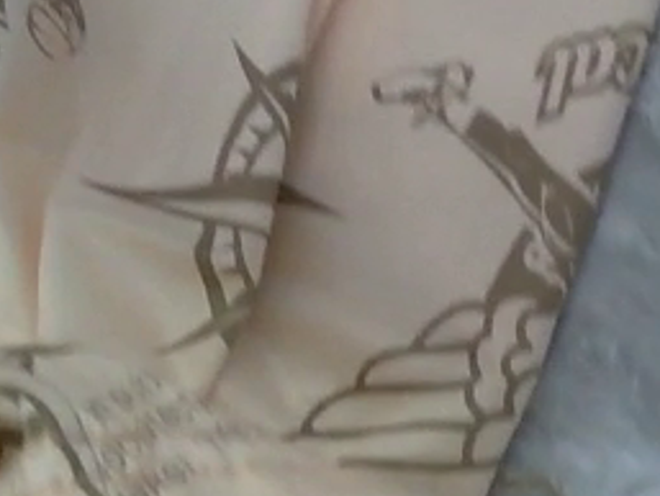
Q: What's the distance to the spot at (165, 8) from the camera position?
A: 0.227m
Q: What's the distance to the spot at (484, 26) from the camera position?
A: 0.199m
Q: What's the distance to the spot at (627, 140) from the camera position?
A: 0.183m
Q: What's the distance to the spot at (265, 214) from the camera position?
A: 0.199m
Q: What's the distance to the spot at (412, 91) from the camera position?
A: 0.205m
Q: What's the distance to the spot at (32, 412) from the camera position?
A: 0.138m
